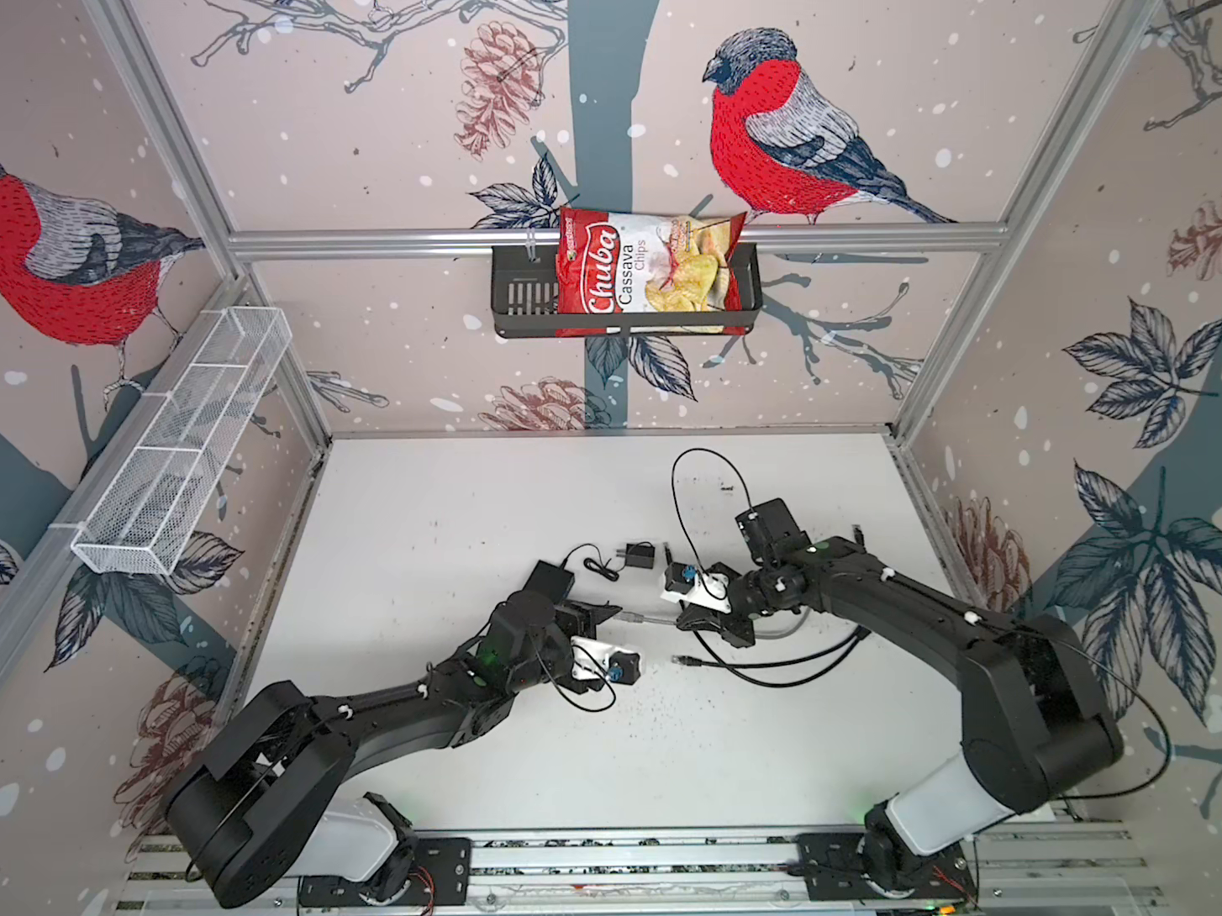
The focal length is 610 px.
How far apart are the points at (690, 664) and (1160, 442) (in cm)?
63.8
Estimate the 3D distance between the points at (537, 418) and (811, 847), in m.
0.872
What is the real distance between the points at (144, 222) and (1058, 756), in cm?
114.1
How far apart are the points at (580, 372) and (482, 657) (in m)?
0.669
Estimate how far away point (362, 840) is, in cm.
59.3
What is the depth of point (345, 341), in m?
1.142
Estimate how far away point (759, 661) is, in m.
0.916
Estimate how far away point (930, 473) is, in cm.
121.8
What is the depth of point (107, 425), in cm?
74.1
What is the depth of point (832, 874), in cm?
73.5
